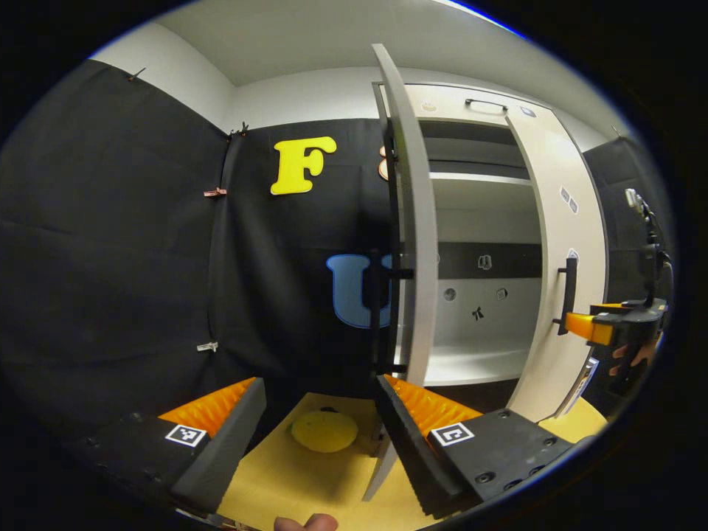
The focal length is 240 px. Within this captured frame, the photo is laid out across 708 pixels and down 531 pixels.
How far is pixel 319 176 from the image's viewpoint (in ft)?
2.922

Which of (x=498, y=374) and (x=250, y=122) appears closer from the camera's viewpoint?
(x=498, y=374)

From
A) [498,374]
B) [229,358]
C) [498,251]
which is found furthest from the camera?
[229,358]

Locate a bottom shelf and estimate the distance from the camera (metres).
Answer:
[476,365], 0.459 metres

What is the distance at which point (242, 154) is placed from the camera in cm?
86.8

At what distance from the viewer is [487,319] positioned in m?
0.630

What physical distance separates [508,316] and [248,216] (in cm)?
102.3

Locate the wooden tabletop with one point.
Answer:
(291, 479)

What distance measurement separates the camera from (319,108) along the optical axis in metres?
0.927

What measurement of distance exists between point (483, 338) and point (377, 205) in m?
0.656

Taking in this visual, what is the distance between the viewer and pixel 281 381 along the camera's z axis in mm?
875

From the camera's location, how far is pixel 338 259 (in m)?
0.882

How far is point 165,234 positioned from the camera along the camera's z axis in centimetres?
55.4

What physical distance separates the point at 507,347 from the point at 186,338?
3.356ft

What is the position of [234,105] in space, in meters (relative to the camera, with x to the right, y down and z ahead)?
(-0.675, -1.130, 0.985)

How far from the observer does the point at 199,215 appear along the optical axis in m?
0.711

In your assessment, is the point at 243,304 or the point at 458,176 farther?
the point at 243,304

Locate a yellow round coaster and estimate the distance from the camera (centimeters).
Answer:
[324,431], 52.3 centimeters

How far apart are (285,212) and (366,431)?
0.950 meters

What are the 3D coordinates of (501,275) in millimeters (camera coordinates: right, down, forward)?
(460, 31, 626)
